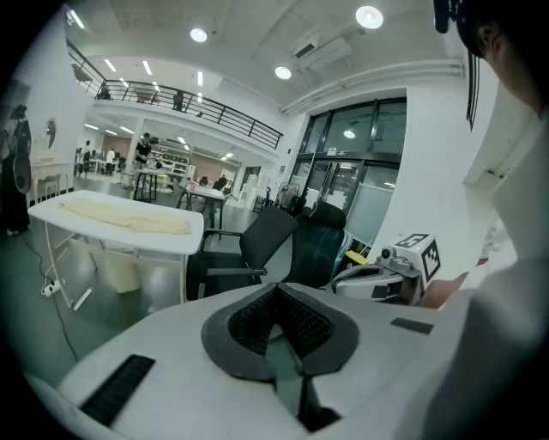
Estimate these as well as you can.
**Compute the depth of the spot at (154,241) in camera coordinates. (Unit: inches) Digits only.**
18.3

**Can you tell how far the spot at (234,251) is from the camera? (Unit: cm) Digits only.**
214.0

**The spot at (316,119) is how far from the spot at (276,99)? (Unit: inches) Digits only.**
75.5

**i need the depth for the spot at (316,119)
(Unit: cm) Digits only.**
434.8

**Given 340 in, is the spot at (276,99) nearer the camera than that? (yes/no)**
yes

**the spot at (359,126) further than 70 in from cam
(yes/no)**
yes

